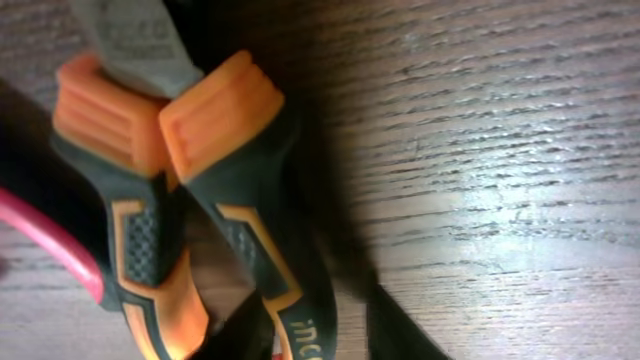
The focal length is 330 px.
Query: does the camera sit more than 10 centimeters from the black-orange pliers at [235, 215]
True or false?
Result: false
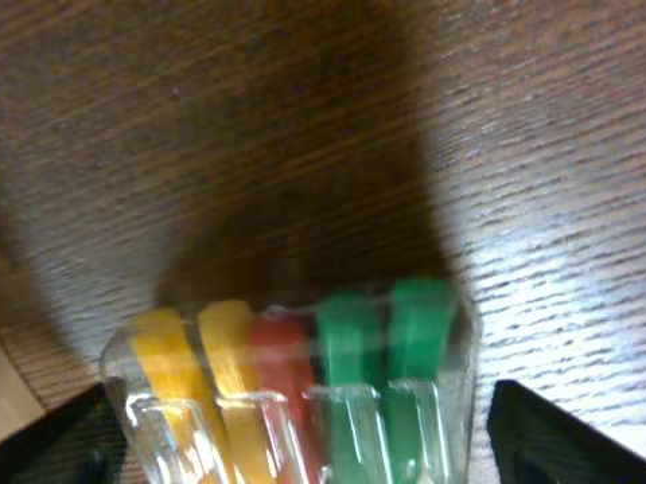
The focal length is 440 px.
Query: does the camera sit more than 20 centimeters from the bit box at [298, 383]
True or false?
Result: false
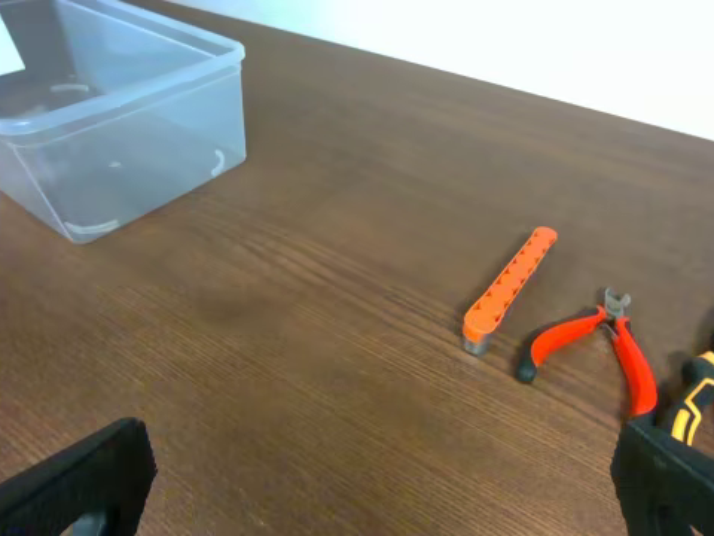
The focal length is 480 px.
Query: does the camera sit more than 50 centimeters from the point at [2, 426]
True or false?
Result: false
